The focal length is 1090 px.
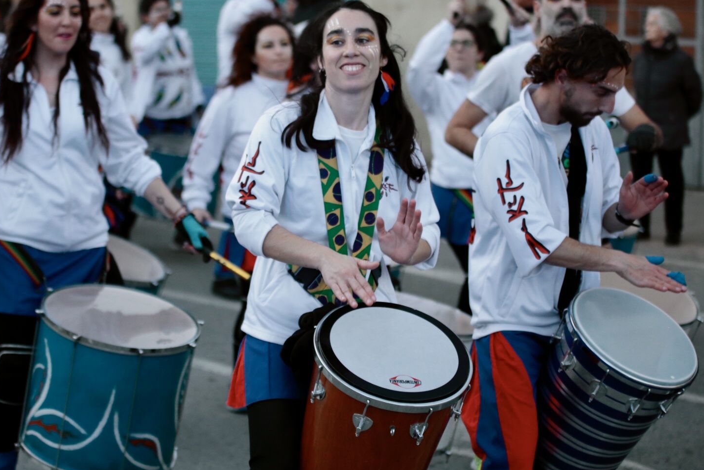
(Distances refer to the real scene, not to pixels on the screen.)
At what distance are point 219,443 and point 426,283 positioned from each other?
336 cm

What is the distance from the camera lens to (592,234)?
3505 millimetres

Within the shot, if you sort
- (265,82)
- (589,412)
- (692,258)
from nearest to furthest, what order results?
1. (589,412)
2. (265,82)
3. (692,258)

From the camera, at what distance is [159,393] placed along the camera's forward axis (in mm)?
3810

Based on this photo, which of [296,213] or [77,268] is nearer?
[296,213]

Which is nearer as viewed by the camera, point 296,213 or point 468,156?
point 296,213

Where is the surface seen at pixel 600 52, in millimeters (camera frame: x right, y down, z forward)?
(749, -549, 3300)

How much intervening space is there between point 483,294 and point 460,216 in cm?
237

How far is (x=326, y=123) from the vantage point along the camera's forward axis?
3153 mm

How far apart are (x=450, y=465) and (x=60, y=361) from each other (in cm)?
186

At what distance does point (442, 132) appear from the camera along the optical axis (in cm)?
645

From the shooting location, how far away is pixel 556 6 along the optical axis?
5.23 m

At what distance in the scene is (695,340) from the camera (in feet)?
21.8

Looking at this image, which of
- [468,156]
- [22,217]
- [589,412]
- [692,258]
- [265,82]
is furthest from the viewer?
[692,258]

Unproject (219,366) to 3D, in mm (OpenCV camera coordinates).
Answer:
(-740, 730, 6060)

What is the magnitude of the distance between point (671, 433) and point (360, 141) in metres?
2.74

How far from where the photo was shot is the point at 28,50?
4159 mm

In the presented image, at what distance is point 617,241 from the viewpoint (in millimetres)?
5393

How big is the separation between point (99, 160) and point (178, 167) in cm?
342

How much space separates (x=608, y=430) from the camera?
10.1ft

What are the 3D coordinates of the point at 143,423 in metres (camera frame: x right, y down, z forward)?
(-0.73, 0.66, 3.80)

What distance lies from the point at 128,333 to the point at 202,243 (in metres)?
0.44

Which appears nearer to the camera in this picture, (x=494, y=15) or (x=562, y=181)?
(x=562, y=181)
